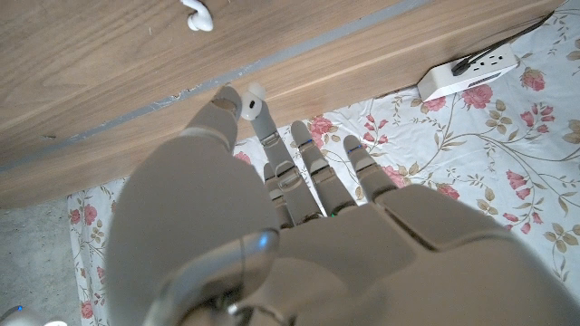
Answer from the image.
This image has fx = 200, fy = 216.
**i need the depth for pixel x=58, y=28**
I'd estimate 17.1 centimetres.

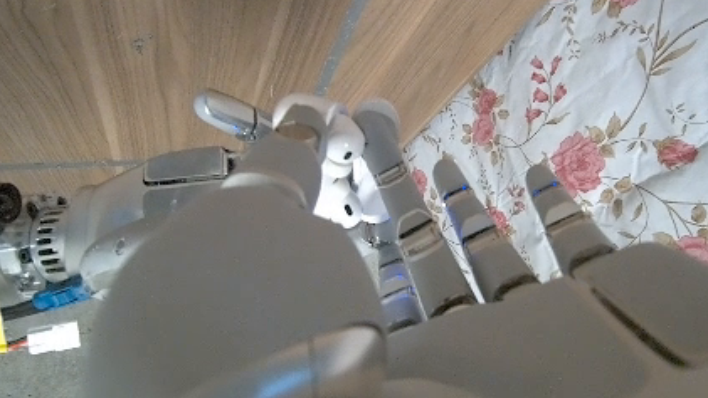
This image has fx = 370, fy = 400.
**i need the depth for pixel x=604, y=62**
I'd estimate 44.3 centimetres.

